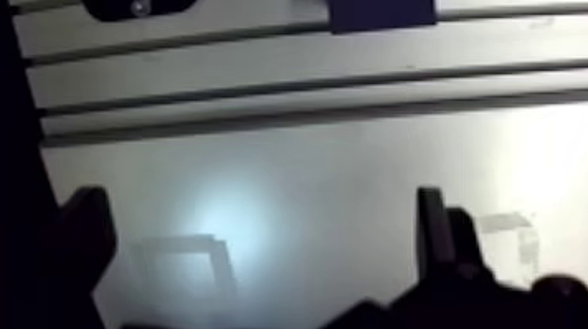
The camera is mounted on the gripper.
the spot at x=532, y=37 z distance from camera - 0.492 m
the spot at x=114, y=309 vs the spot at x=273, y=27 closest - the spot at x=273, y=27
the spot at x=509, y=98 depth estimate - 0.519 m
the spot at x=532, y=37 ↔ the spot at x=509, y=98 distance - 0.057 m
